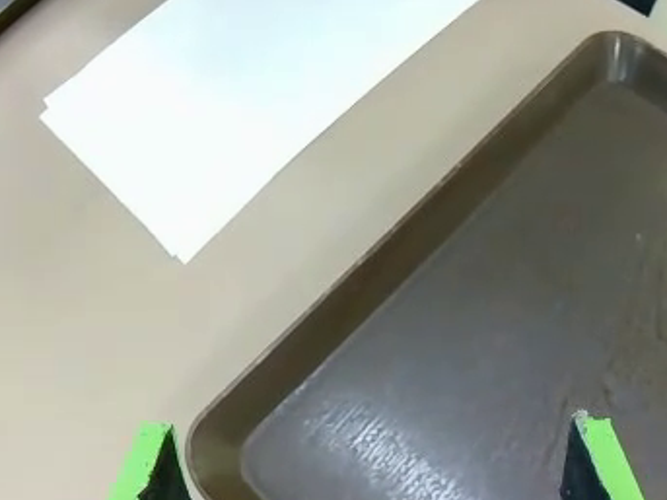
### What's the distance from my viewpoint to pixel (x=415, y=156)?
450 millimeters

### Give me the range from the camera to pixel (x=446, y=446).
362 millimeters

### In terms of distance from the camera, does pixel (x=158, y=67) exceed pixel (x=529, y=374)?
Yes

